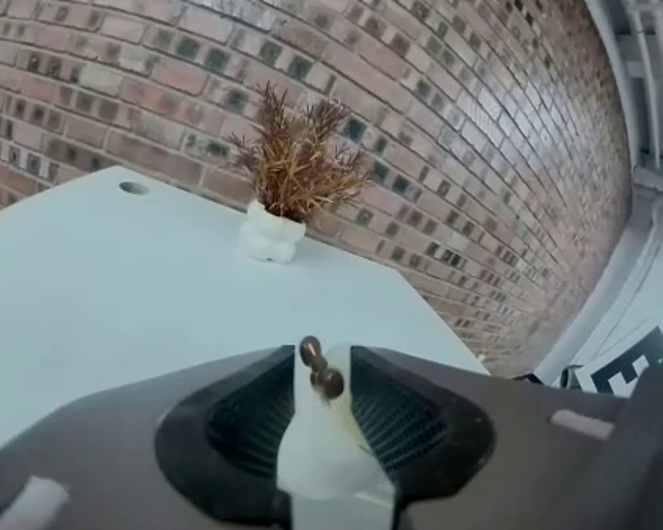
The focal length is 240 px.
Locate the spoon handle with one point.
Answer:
[318, 367]

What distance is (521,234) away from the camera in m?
0.88

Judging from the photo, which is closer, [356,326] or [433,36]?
[356,326]

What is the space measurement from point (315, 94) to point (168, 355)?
20.46 inches

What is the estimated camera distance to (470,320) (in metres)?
1.07

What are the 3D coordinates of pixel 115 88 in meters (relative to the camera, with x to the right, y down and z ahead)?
(-0.443, -0.349, 0.290)

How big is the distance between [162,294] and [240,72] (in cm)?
44.1

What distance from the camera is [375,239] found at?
2.165 feet

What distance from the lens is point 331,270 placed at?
1.599ft

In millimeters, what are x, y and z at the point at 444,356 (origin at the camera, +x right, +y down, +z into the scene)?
(203, 168, 402)

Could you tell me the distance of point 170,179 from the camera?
1.402 feet

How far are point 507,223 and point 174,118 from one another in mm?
1113

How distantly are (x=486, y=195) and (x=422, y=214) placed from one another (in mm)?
274

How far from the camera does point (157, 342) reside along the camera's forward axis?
169 millimetres

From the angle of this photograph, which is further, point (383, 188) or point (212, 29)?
point (383, 188)

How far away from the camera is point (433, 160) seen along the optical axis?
586 mm

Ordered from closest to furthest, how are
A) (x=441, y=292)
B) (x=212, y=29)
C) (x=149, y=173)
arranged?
(x=212, y=29)
(x=149, y=173)
(x=441, y=292)

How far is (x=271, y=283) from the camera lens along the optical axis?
1.110ft
